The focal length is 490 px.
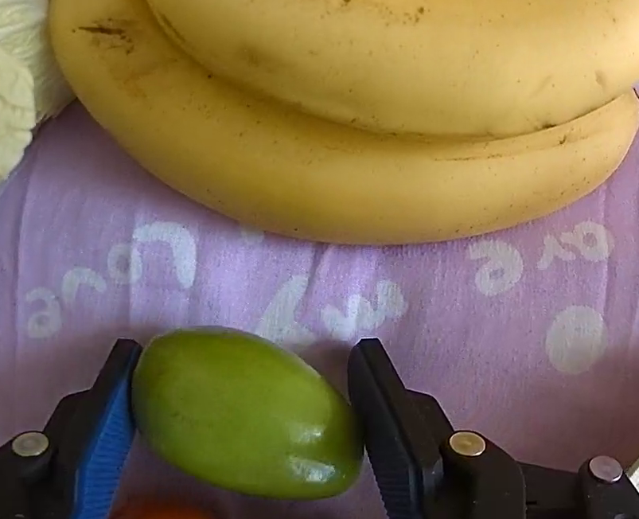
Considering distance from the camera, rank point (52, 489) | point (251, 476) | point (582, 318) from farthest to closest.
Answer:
point (582, 318), point (251, 476), point (52, 489)

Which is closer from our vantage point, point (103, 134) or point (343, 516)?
point (343, 516)

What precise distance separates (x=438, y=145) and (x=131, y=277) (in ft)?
0.29

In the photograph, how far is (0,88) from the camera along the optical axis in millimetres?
59

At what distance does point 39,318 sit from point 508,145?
13.6 centimetres

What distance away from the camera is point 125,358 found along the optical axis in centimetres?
10.7

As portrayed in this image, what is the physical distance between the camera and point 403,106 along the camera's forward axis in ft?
0.29

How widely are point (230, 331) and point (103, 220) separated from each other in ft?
0.17

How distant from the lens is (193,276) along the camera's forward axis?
0.422 feet

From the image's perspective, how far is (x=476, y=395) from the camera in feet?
0.40

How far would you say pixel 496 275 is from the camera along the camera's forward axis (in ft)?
0.42

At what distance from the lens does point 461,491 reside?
7.6 centimetres

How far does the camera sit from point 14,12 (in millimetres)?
83

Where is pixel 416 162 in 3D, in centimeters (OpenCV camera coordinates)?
(2.3, -2.2, 11.2)

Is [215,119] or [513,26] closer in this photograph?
[513,26]

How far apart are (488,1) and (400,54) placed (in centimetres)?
2.3

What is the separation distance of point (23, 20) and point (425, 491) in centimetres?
12.7

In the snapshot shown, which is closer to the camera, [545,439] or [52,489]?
[52,489]

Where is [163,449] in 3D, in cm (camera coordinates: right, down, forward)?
(-3.4, 4.4, 10.2)

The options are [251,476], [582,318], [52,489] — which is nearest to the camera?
[52,489]

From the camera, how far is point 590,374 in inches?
4.70

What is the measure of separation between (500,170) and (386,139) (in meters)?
0.03

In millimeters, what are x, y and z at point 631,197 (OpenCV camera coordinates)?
(102, -18, 134)
